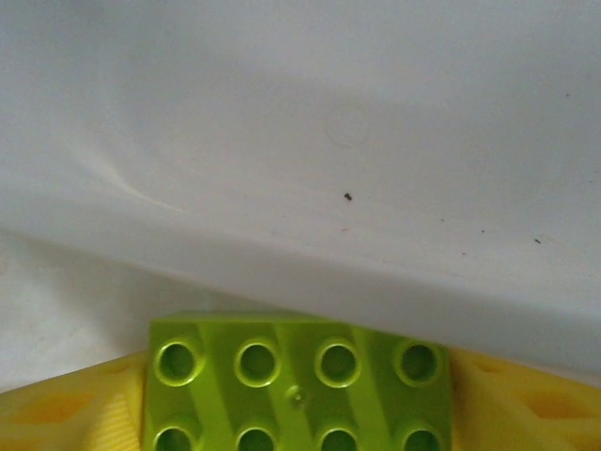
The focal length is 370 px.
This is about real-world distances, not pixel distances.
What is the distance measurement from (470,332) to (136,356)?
8.3 centimetres

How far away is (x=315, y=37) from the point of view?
0.103m

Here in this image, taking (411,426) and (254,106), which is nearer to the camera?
(411,426)

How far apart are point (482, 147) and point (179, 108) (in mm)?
83

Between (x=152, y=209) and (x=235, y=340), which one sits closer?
(x=235, y=340)

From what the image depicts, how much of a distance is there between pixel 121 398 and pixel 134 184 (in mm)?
55

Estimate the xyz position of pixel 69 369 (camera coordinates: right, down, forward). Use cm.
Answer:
(-6.0, 3.6, 9.5)

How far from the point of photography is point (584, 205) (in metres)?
0.095

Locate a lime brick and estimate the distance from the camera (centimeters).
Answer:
(299, 385), 7.3 centimeters

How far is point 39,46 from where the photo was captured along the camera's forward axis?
100mm

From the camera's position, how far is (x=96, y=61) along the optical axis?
0.098 m

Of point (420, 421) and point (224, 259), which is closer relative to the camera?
point (420, 421)

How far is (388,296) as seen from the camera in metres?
0.097

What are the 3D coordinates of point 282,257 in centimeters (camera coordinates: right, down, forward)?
(-0.5, 0.8, 9.8)

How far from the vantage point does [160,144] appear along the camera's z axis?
0.324 ft

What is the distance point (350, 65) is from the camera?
102 mm

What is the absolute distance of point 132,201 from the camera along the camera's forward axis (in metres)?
0.100
